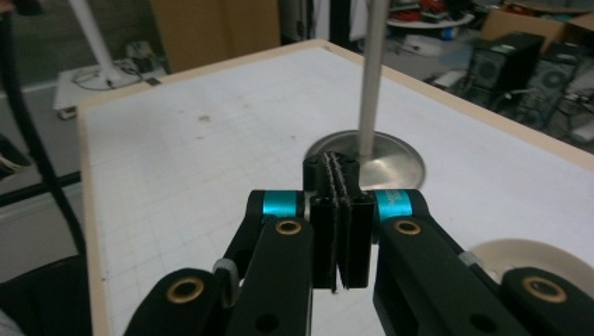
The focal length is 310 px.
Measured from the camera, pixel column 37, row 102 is 2.03 metres away.
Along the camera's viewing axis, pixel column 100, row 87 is 2.01 metres out.
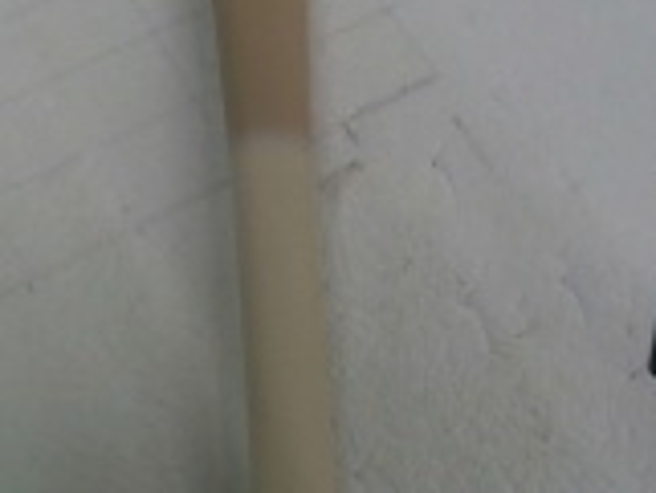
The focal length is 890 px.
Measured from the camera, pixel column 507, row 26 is 0.20 metres away.
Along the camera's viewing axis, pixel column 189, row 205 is 0.17 metres out.
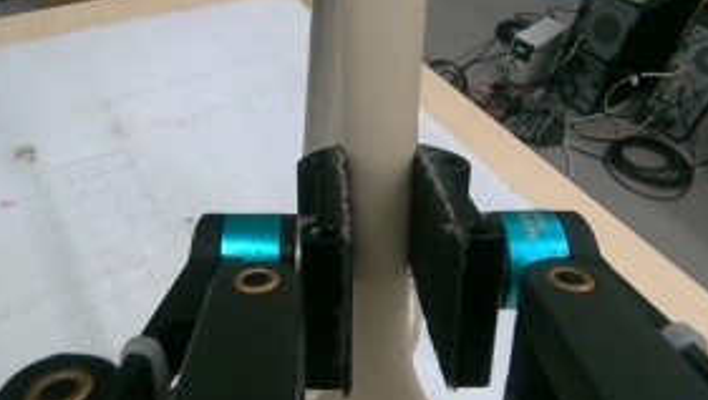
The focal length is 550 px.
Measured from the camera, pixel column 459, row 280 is 0.08 metres away.
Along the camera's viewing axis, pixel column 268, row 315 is 0.06 metres out.
